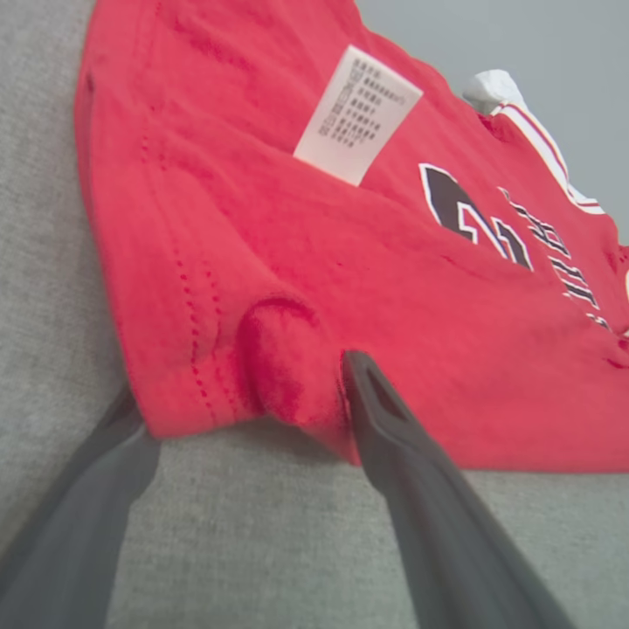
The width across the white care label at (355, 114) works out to 3.0 centimeters.
